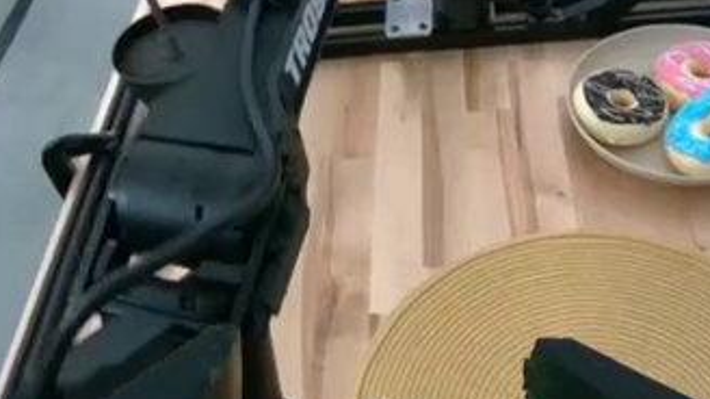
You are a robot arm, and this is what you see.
Query: Can you tell how far point <708, 168> is from the camera? (in centimeters) Number only.
Result: 58.1
Query: Is point <98, 1> set back farther from the camera than point <587, 361>? Return a boolean.
Result: True
Query: What depth would a depth sensor at the camera report for point <224, 265>? (in centimeters) Number only.
Result: 26.6
Query: What depth would a depth sensor at the camera report for point <516, 111>? (in centimeters) Number only.
Result: 70.0
